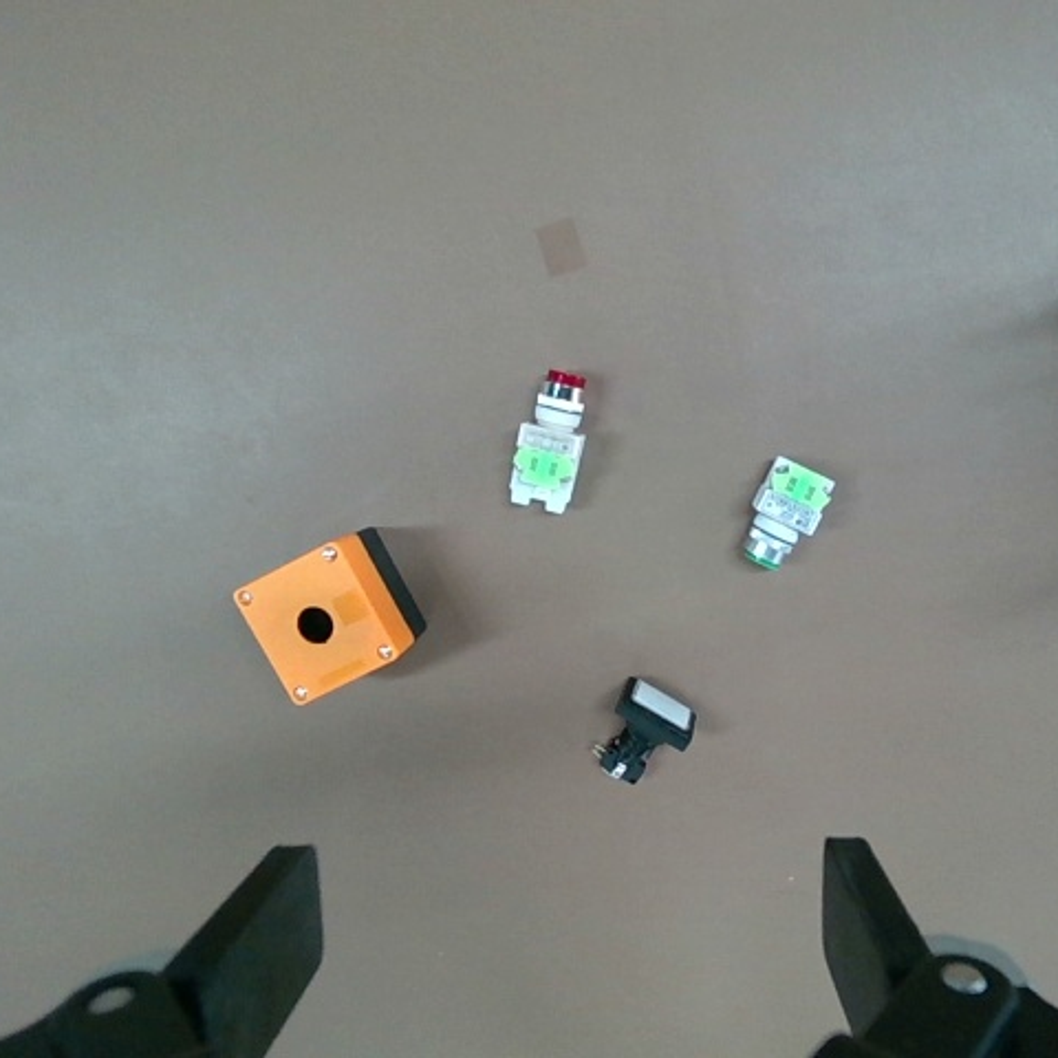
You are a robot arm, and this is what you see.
Query: 22 cm wide hole, the orange box pass or not
Return a boolean.
Result: True
